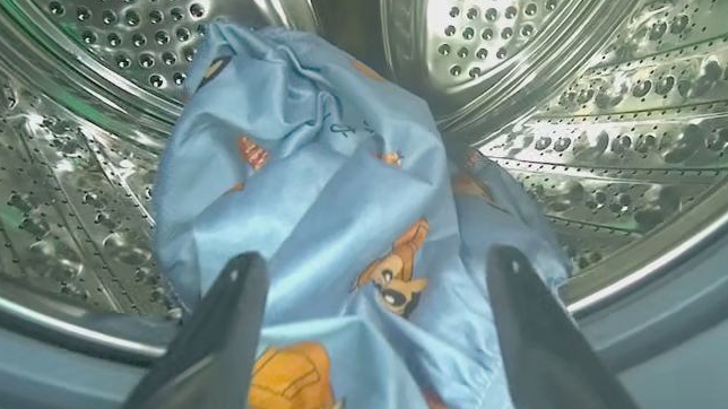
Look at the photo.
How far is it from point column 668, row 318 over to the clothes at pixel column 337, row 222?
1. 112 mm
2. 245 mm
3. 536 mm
1
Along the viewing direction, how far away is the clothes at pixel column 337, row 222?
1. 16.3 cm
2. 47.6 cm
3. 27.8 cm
1
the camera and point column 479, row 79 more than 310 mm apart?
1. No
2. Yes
2
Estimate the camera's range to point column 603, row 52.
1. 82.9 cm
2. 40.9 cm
2
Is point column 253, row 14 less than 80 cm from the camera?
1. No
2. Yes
2
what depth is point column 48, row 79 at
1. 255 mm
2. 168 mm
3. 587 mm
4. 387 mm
4
